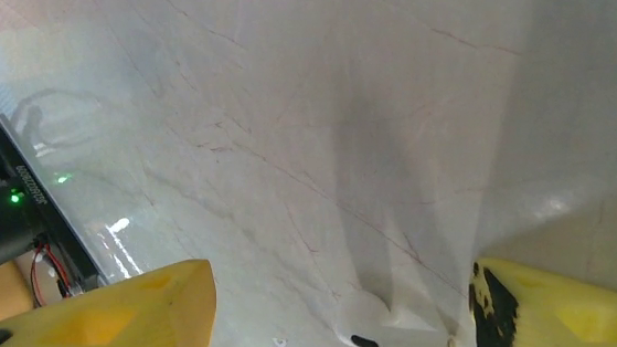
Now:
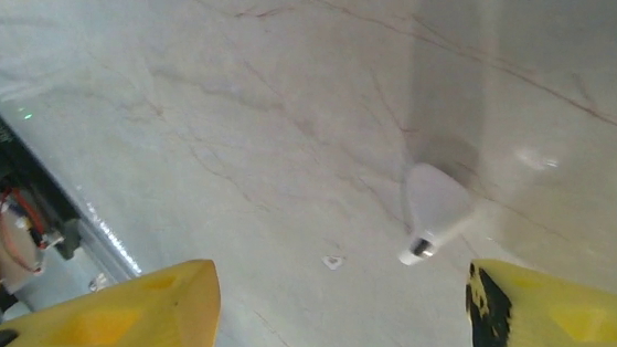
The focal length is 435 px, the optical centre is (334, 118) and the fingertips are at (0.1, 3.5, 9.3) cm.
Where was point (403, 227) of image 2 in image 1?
[321, 322]
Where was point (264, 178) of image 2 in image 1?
[226, 267]
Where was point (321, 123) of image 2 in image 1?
[259, 234]
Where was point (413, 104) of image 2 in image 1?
[314, 232]
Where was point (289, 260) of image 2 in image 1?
[250, 336]
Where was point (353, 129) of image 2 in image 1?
[279, 243]
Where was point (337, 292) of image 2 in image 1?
out of view
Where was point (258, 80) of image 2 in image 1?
[215, 194]
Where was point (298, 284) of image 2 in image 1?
out of view
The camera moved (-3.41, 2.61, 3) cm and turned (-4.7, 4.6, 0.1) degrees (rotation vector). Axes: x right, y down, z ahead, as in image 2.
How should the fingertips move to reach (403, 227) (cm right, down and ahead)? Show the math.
Same point in image 1: (321, 322)
Lens distortion: small
Corrected for the turn = (321, 322) rotated by (4.7, -4.6, -0.1) degrees = (287, 281)
Parallax in x = 287 - 403 = -116 px
Pixels from centre = 287 - 334 = -47 px
Depth = (focal length × move right - pixels from centre × move ahead) / parallax = (435 × (-3.41) - (-47) × 3) / (-116) = (-1483.35 - (-141)) / (-116) = -1342.35 / (-116) = 11.6 cm
Right of the camera = (x - centre x) × depth / focal length = (403 - 334) × 11.6 / 435 = 1.8 cm
Down from the camera = (y - centre y) × depth / focal length = (227 - 118) × 11.6 / 435 = 2.9 cm
From the fingertips = (right, down, depth) - fingertips = (1.8, 2.9, 11.6) - (0.1, 3.5, 9.3) = (1.7, -0.6, 2.3) cm
Between the fingers? no
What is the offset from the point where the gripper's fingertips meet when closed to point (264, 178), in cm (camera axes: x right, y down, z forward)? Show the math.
Same point in image 1: (226, 267)
Lens distortion: small
Corrected for the turn = (226, 267) rotated by (4.7, -4.6, -0.1) degrees = (191, 231)
Parallax in x = 191 - 264 = -73 px
Pixels from centre = 191 - 334 = -143 px
Depth = (focal length × move right - pixels from centre × move ahead) / parallax = (435 × (-3.41) - (-143) × 3) / (-73) = (-1483.35 - (-429)) / (-73) = -1054.35 / (-73) = 14.4 cm
Right of the camera = (x - centre x) × depth / focal length = (264 - 334) × 14.4 / 435 = -2.3 cm
Down from the camera = (y - centre y) × depth / focal length = (178 - 118) × 14.4 / 435 = 2.0 cm
From the fingertips = (right, down, depth) - fingertips = (-2.3, 2.0, 14.4) - (0.1, 3.5, 9.3) = (-2.4, -1.5, 5.1) cm
Between the fingers? no
